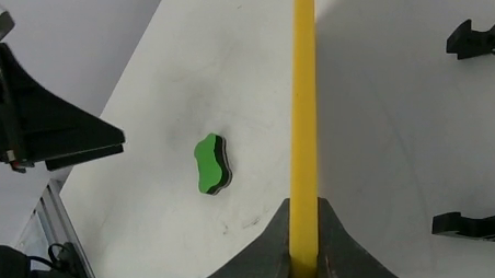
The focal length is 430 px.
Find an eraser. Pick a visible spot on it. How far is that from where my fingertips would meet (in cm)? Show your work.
Where the fingertips would meet: pixel (305, 209), depth ≈ 14.9 cm
Eraser: pixel (211, 163), depth ≈ 50.0 cm
Forward = object depth − fingertip depth = 50.0 − 14.9 = 35.1 cm
Right of the fingertips ≈ -11.2 cm
Down from the fingertips ≈ -1.2 cm
Total distance = √(forward² + right² + down²) = √(35.1² + (-11.2)² + (-1.2)²) = 36.9 cm
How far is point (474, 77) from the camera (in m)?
0.341
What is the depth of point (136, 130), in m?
0.685
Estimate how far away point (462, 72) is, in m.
0.350
